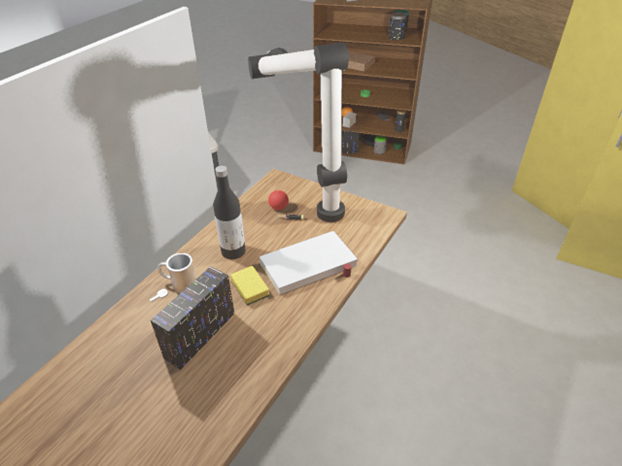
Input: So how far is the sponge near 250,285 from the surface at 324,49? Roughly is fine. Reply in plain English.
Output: My estimate is 0.7m.
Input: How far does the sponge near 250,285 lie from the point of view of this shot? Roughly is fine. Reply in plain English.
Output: Estimated at 1.3m.
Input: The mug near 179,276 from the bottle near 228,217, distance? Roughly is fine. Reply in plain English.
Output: Close to 0.2m.
